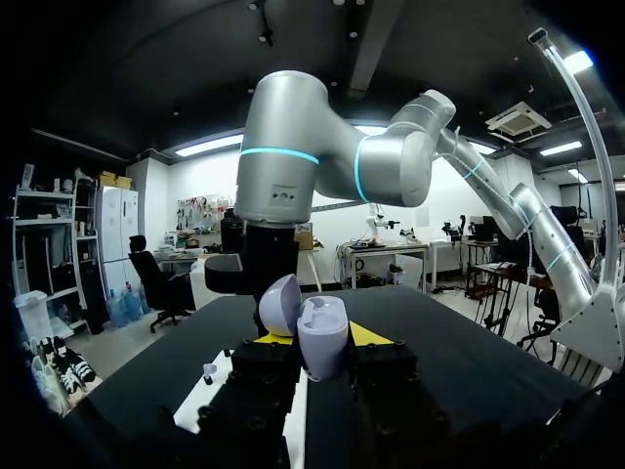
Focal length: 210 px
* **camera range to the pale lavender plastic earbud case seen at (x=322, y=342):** 0.1 m
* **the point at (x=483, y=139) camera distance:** 2.8 m
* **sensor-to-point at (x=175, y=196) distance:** 3.0 m
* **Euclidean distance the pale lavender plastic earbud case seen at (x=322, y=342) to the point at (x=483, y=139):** 4.7 m
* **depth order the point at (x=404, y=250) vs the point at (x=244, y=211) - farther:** the point at (x=404, y=250)
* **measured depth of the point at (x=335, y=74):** 2.2 m
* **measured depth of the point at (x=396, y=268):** 2.9 m
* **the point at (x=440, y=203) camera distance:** 3.1 m
